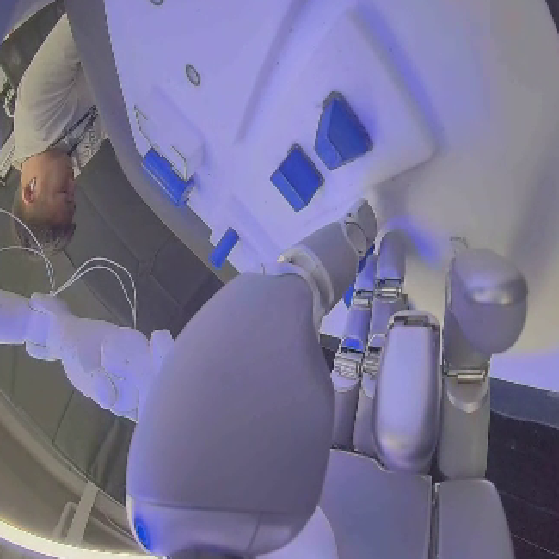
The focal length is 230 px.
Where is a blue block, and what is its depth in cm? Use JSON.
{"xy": [296, 178], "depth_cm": 11.0}
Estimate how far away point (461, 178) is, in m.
0.08
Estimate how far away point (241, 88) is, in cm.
9.7
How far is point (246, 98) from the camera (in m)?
0.10
